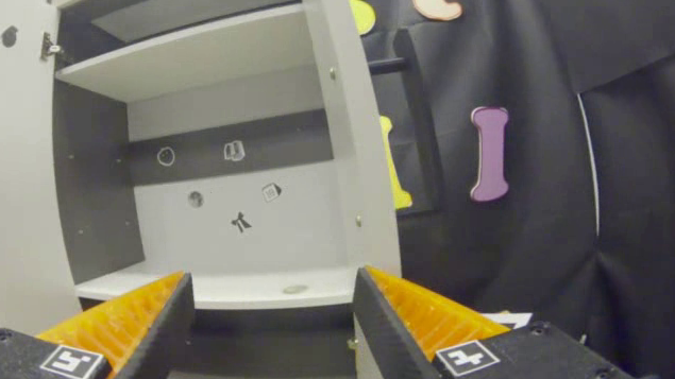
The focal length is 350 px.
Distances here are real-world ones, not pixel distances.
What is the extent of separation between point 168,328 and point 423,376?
0.089m

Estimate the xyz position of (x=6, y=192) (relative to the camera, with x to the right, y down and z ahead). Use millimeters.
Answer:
(-452, 29, 308)

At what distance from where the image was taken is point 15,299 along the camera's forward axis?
29.7 centimetres

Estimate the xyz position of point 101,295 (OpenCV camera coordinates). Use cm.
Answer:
(-37.7, 22.4, 44.7)

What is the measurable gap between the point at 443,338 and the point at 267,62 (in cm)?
61.7

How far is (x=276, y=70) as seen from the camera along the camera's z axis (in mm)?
657

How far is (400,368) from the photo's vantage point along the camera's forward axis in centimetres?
9.8

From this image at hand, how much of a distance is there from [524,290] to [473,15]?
0.947m

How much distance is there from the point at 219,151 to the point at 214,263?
28.7cm

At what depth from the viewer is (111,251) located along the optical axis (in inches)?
22.72

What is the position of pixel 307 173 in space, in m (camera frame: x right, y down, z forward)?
(-0.060, -0.036, 0.688)

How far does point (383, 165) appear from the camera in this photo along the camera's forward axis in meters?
0.165

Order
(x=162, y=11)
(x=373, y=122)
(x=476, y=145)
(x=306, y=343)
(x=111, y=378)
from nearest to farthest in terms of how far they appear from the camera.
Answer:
(x=111, y=378)
(x=373, y=122)
(x=162, y=11)
(x=306, y=343)
(x=476, y=145)

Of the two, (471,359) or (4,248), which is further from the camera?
(4,248)

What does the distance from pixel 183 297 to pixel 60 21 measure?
2.080 feet

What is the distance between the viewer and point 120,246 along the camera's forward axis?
61.4 centimetres

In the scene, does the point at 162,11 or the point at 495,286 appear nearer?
the point at 162,11

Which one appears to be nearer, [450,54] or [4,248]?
[4,248]

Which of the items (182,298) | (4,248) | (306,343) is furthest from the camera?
(306,343)

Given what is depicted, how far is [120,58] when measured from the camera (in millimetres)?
420

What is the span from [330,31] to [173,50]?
0.404 m

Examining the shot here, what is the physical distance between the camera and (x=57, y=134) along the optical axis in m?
0.427

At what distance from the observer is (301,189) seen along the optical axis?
27.20 inches
